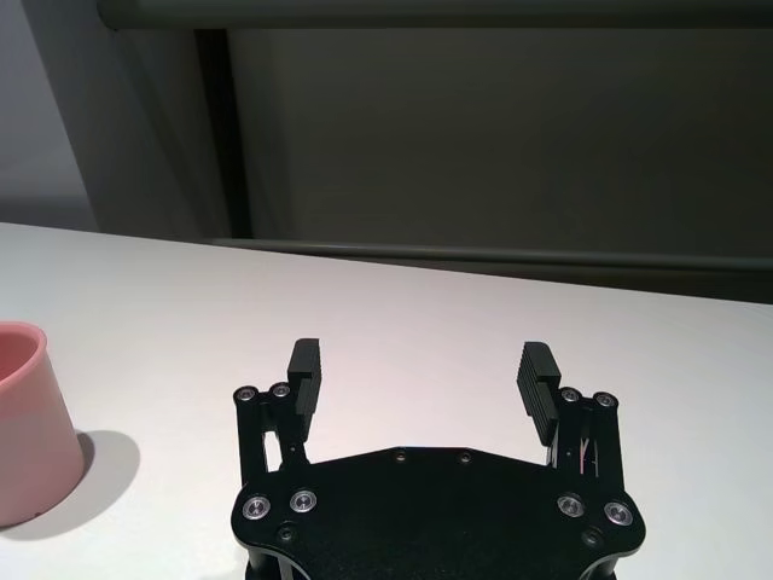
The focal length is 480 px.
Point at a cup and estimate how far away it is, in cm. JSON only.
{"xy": [41, 453], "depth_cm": 23.1}
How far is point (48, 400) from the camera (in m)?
0.231
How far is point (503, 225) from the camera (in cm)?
94.9
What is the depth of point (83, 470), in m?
0.266
